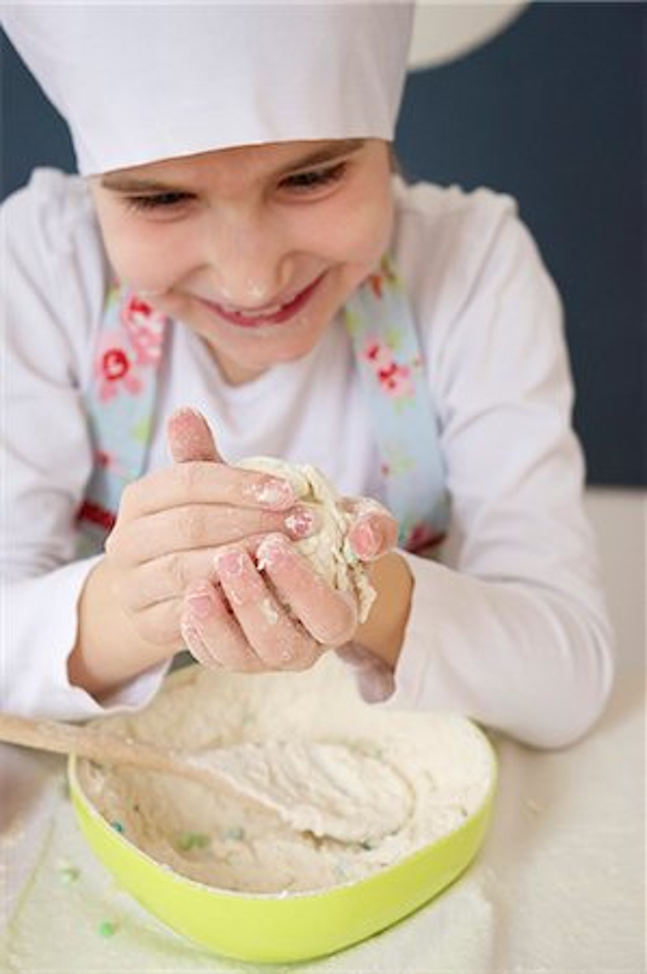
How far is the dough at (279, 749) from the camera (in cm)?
77.1
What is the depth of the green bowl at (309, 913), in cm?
65.7
